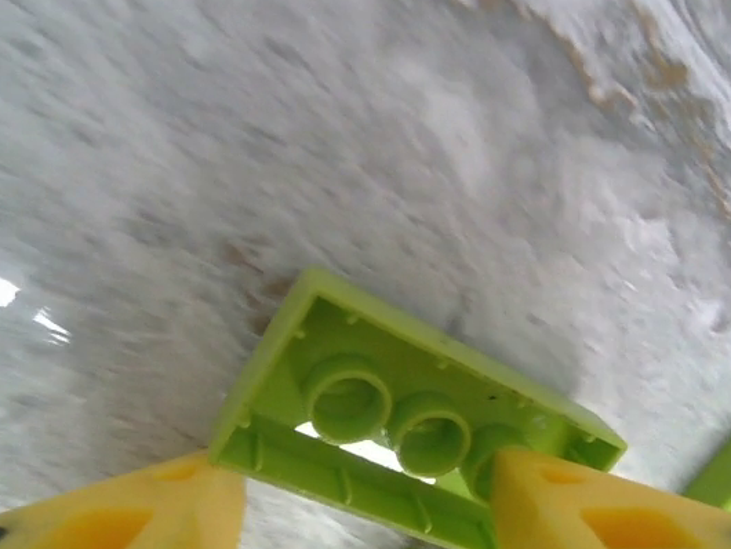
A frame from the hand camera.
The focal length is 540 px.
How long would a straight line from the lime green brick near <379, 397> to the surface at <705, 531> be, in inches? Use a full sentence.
The distance of the lime green brick near <379, 397> from the surface at <705, 531> is about 1.8 inches.
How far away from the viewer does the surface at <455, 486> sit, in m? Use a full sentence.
The range from the camera to the surface at <455, 486> is 0.101 meters.
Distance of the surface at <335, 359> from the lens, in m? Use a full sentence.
The camera sees the surface at <335, 359> at a depth of 0.083 meters.
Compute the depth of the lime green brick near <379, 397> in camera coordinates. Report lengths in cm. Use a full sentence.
Seen from the camera, the lime green brick near <379, 397> lies at a depth of 8.5 centimeters.
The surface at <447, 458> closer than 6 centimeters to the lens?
no
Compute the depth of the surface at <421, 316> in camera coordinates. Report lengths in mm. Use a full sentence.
Measured from the camera, the surface at <421, 316> is 93 millimeters away.
